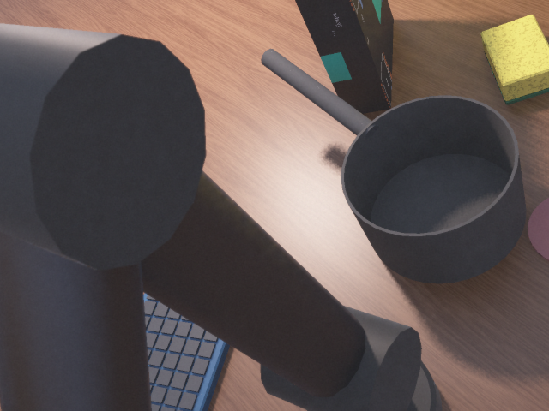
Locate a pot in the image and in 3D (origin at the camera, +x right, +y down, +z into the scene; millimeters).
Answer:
(427,180), at (169, -28, 790)

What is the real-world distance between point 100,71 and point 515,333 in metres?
0.53

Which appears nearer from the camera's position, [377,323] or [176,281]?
[176,281]

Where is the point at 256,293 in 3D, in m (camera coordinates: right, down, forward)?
(-0.010, 0.048, 0.391)

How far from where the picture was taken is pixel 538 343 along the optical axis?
64.8 cm

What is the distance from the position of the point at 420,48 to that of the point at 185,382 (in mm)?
509

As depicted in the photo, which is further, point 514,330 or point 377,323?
point 514,330

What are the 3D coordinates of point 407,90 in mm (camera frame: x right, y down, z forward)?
(164, -143, 884)

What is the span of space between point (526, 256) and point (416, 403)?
0.19 metres

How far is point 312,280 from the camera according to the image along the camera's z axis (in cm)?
46.4

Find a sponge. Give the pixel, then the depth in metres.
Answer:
[521, 60], 0.797 metres

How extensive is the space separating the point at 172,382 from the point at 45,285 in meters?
0.49

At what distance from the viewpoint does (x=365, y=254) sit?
0.77 metres

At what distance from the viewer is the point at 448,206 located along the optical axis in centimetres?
76.1

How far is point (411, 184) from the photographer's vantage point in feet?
2.61

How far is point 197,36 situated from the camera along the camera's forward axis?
1.11 metres

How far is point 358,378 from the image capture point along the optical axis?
521mm

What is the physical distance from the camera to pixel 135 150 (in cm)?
27.2
